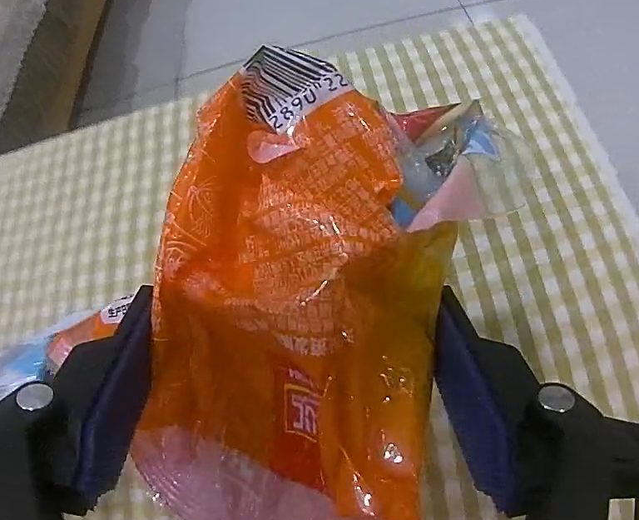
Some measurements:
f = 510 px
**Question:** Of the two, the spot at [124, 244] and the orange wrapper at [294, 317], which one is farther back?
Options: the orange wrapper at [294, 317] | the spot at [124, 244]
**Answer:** the spot at [124, 244]

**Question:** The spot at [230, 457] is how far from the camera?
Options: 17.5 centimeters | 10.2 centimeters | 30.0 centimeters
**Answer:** 10.2 centimeters

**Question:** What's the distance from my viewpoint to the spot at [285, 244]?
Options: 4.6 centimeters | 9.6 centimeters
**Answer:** 9.6 centimeters

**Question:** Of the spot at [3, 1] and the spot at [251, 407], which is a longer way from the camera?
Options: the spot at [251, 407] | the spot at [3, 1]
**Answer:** the spot at [3, 1]

